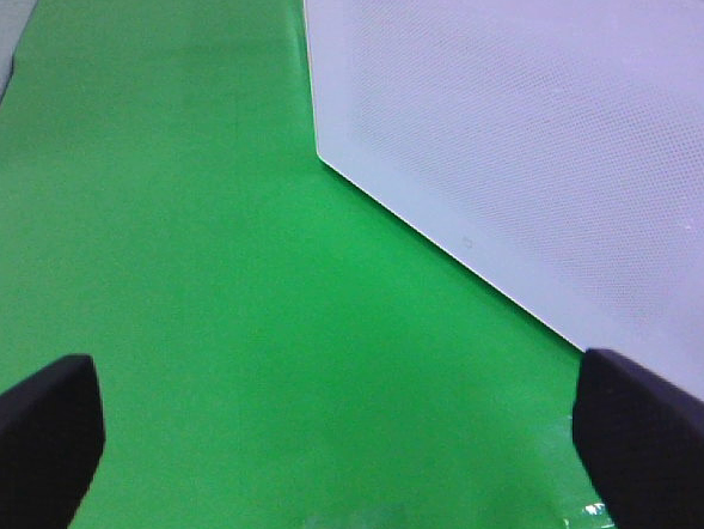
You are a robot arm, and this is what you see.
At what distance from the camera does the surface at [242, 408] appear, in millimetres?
403 mm.
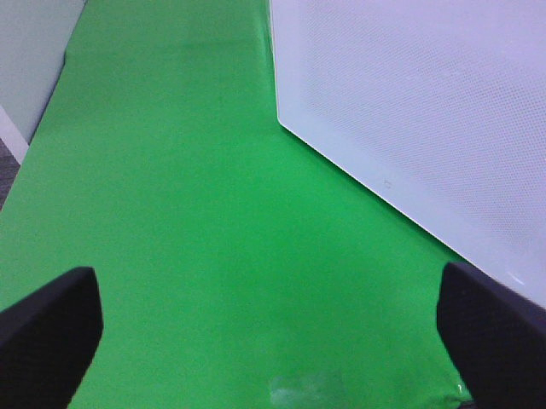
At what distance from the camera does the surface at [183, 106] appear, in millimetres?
622 mm.
